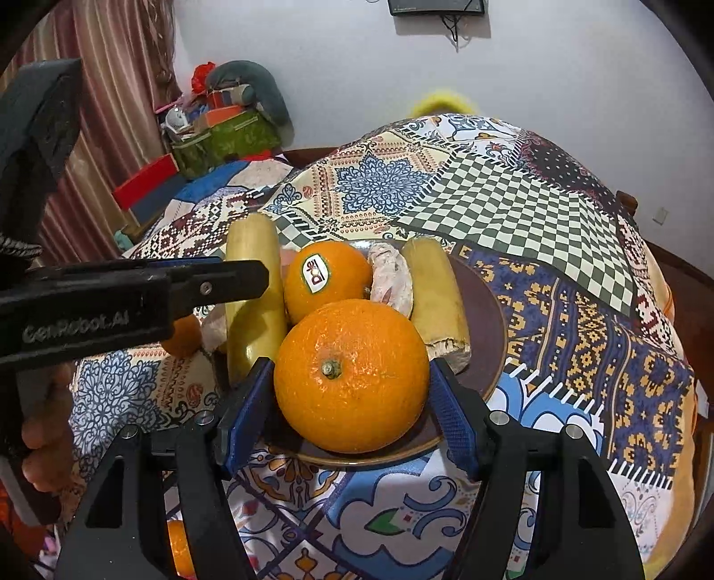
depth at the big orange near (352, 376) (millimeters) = 92
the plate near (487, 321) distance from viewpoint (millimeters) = 157
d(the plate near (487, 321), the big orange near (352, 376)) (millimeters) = 108
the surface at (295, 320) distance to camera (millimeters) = 146
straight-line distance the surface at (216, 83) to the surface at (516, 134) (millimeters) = 1642
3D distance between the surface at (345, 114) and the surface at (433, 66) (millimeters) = 539
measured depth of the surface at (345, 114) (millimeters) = 1228
